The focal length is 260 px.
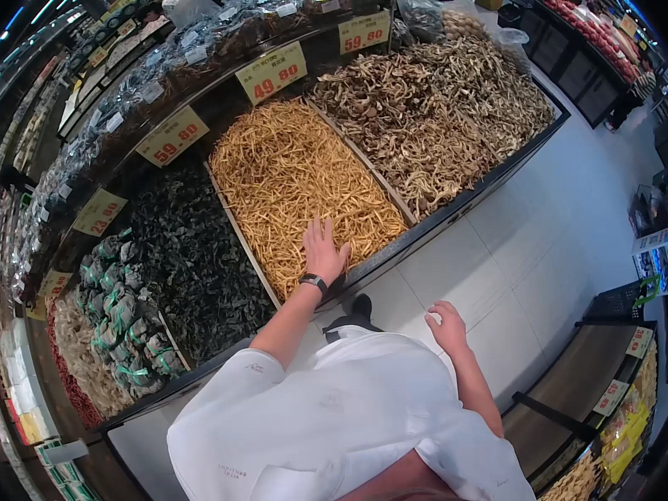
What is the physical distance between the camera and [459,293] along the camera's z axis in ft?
5.159

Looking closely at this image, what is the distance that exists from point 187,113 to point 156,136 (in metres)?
0.117

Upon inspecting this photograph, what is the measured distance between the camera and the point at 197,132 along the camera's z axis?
675mm

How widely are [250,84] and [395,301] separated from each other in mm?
1396

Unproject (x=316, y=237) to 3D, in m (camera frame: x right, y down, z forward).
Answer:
(-0.043, -0.032, 0.638)

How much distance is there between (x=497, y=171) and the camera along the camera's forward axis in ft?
2.371

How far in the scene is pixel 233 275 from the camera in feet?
2.278

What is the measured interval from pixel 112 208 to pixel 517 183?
2.124 m

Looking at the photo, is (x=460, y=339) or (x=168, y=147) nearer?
(x=460, y=339)

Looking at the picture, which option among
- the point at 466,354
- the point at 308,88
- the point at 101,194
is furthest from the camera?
the point at 308,88

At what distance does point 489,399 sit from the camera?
39.7 centimetres

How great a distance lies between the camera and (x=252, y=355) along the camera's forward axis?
0.361 metres

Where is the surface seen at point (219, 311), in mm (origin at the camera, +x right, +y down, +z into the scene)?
(-335, 178, 686)

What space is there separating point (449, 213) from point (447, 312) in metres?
0.295

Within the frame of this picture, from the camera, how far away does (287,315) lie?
48.6 cm

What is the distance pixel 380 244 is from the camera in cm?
71.2

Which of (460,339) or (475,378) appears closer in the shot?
(475,378)

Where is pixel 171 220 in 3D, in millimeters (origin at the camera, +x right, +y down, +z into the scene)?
(-486, -94, 652)

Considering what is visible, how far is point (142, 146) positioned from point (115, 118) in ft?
0.442

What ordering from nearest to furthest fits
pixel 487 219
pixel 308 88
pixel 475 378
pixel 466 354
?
pixel 475 378
pixel 466 354
pixel 308 88
pixel 487 219

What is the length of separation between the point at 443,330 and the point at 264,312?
0.476 metres

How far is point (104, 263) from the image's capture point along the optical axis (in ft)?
2.172

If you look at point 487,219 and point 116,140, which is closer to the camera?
point 116,140
